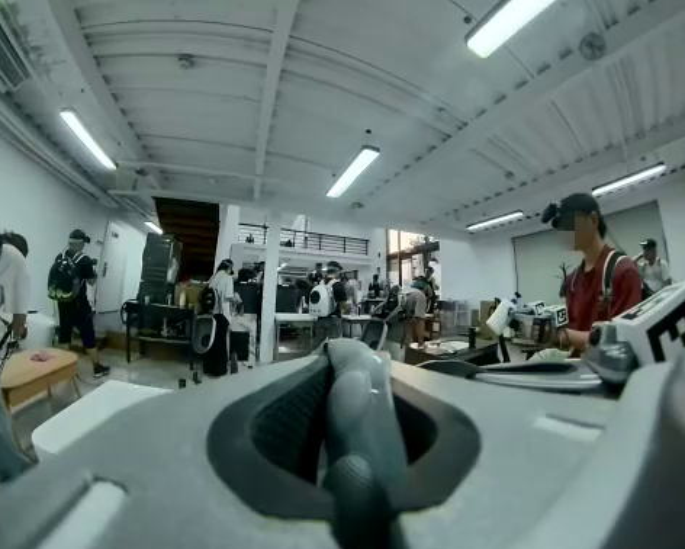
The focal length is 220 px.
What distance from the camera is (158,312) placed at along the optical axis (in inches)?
102.65

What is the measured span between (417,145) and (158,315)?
13.580 ft

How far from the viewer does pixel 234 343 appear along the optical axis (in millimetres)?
2896

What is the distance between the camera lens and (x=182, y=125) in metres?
1.823

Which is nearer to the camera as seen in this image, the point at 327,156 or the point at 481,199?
the point at 327,156

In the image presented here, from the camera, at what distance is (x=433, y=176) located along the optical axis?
9.882ft

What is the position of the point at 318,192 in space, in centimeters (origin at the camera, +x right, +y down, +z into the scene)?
(-41.6, -142.6, 366.4)

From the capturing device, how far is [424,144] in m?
2.280

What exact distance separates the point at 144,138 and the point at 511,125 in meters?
4.371

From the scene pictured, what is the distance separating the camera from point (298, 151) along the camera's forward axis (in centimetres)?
250.3

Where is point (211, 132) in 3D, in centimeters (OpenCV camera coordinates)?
(-152.7, -161.8, 202.5)

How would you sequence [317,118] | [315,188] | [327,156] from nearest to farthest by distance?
[317,118] → [327,156] → [315,188]

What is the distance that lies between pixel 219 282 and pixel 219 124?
6.047 ft

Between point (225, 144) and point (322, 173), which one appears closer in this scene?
point (225, 144)

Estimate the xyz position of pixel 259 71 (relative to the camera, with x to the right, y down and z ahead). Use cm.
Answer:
(-68.7, -165.7, 132.5)

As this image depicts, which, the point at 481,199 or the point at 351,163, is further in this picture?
the point at 481,199

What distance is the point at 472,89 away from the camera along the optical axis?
1.403m

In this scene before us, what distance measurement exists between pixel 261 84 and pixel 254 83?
66mm

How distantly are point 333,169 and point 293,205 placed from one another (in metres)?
1.261

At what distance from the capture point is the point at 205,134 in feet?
6.686

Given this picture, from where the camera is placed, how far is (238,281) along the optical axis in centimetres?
374.3

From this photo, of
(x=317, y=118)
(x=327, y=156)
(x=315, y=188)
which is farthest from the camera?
(x=315, y=188)

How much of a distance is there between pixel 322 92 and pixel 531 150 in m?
2.638
